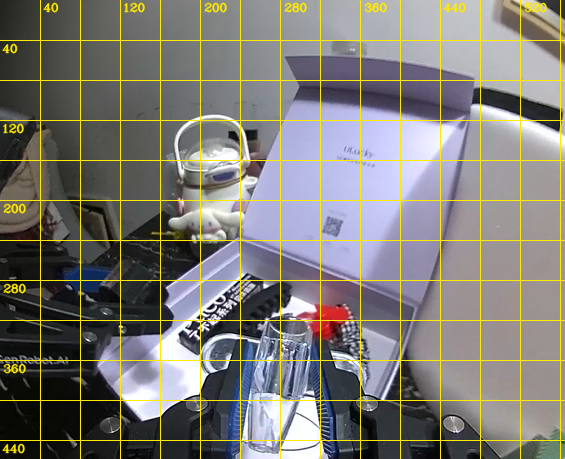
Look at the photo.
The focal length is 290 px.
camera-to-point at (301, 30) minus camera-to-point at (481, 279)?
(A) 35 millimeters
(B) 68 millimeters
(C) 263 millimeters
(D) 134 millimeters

C

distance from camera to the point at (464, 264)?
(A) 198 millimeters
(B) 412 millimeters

A

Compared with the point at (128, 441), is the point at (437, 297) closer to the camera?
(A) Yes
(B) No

B

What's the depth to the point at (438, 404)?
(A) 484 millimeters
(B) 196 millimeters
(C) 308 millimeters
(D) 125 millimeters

B

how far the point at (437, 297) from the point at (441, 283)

13 millimeters

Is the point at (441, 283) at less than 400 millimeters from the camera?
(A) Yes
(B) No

A

